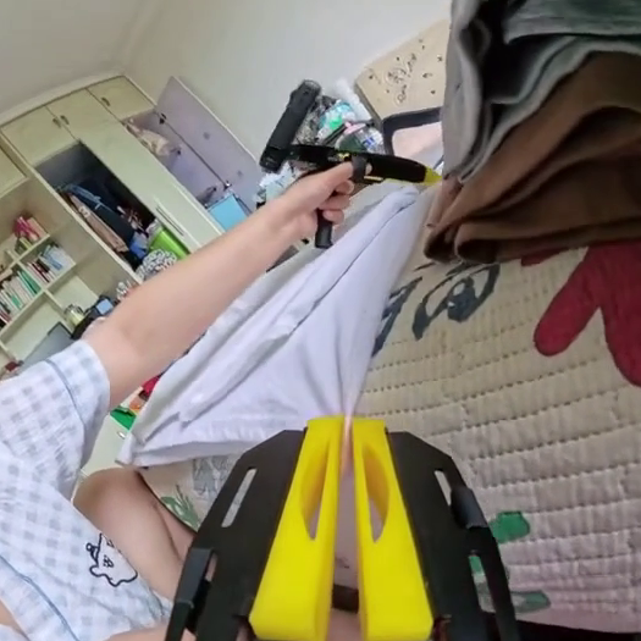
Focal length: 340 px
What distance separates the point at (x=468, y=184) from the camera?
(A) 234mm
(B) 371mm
(A) 234mm
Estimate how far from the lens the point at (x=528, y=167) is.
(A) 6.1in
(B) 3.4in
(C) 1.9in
(A) 6.1in
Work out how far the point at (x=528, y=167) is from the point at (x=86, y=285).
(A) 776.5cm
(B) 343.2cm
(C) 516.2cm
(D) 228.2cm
(B) 343.2cm
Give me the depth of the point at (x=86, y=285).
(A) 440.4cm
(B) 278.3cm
(B) 278.3cm
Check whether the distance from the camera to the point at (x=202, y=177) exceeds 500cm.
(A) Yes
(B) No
(B) No
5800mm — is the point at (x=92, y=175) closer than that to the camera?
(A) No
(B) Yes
(B) Yes
